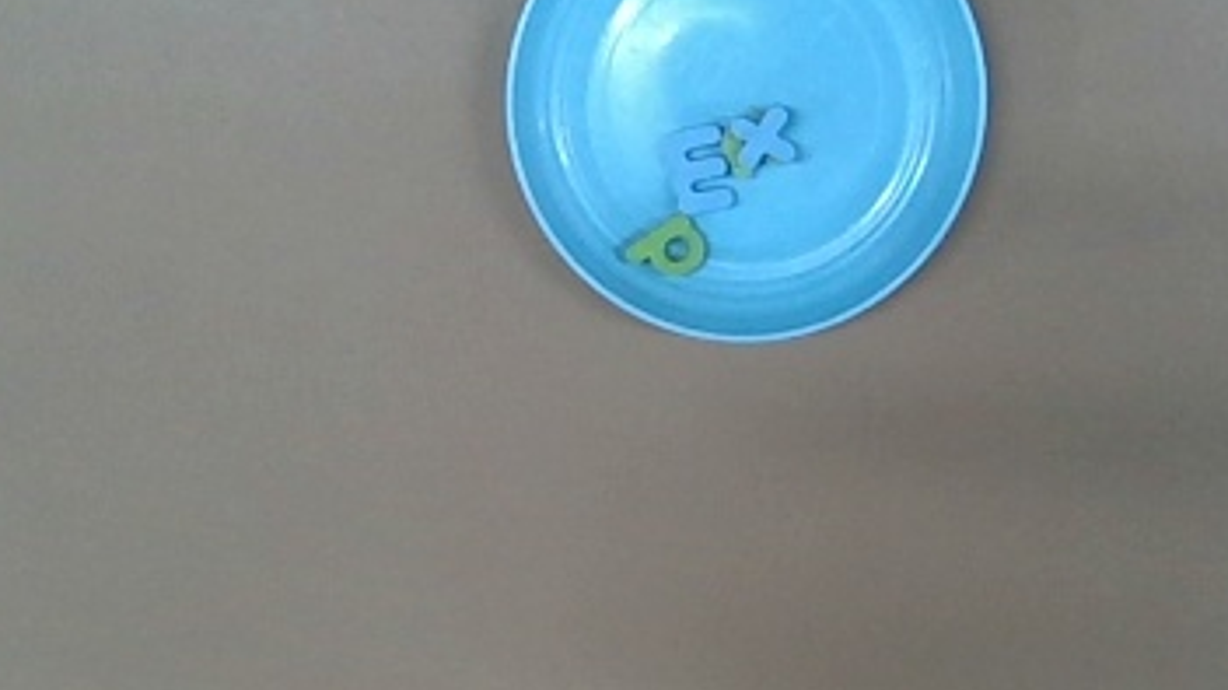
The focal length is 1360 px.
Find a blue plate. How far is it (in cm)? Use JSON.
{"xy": [715, 8], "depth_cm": 57.6}
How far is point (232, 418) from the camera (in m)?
0.624
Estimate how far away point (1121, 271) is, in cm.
60.1
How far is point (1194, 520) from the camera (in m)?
0.625
